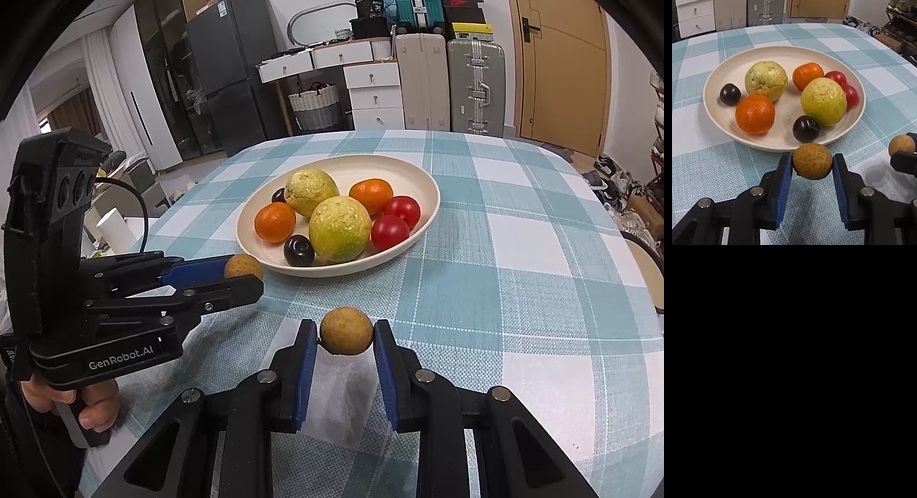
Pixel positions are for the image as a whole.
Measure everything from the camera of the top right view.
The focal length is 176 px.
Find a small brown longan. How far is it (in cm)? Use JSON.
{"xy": [813, 165], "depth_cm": 11.2}
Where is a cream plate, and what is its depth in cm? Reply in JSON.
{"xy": [714, 93], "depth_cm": 19.1}
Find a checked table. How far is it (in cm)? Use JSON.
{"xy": [674, 133], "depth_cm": 15.7}
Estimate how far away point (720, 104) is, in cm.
18.9
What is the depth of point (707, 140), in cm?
16.1
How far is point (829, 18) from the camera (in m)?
2.273
